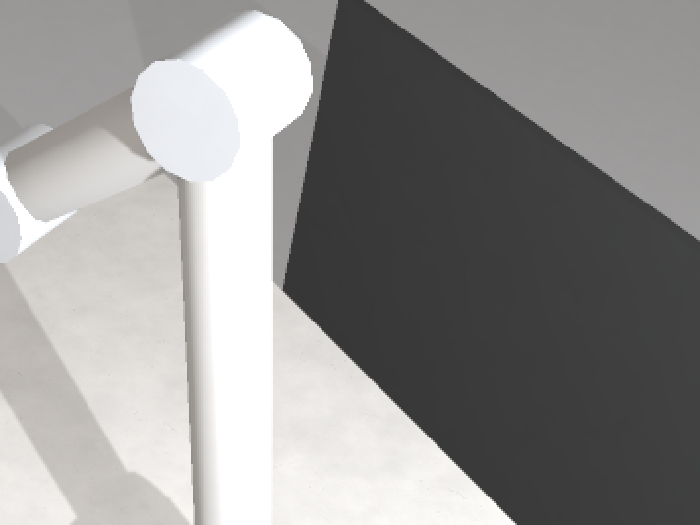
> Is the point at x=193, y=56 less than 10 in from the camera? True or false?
False.
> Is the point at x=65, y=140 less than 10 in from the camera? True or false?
False.
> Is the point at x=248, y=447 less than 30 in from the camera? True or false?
False.
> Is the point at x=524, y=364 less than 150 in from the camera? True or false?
True.
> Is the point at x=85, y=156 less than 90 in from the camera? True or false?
True.
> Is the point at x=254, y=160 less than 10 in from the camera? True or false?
False.
